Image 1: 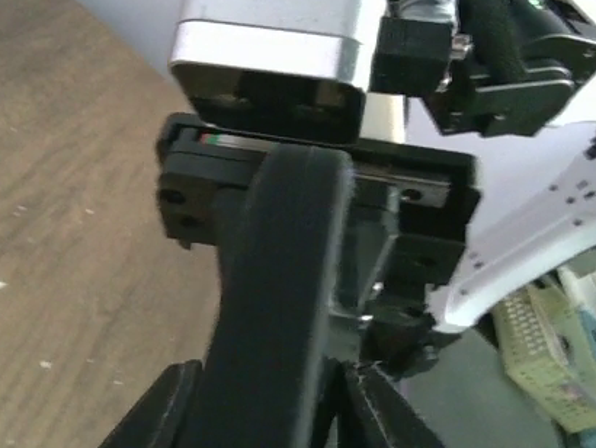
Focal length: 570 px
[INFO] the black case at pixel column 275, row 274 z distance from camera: 7.5 centimetres
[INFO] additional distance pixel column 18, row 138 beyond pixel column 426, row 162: 32.0 centimetres
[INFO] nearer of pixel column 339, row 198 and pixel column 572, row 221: pixel column 339, row 198
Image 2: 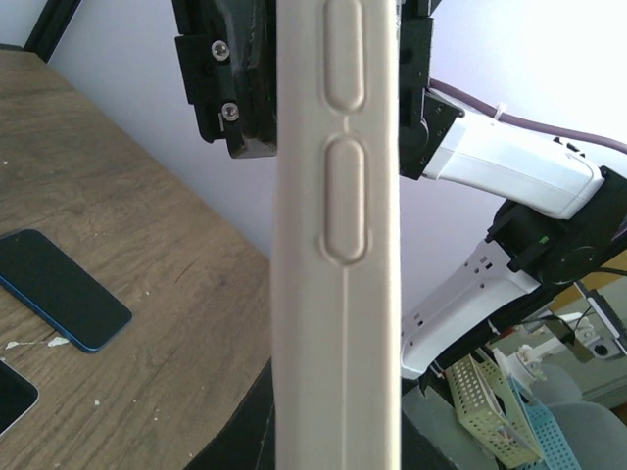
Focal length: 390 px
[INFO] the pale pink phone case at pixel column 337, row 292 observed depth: 6.0 centimetres
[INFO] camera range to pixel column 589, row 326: 79.5 centimetres
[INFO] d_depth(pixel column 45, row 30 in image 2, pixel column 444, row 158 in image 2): 41.6 centimetres
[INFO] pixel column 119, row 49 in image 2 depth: 71.3 centimetres
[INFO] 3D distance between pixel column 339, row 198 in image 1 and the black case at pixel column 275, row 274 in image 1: 1.6 centimetres
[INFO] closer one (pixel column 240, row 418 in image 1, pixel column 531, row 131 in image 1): pixel column 240, row 418 in image 1
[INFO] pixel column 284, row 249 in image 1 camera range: 7.7 centimetres
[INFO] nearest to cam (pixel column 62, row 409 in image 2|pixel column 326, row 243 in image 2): pixel column 326, row 243 in image 2
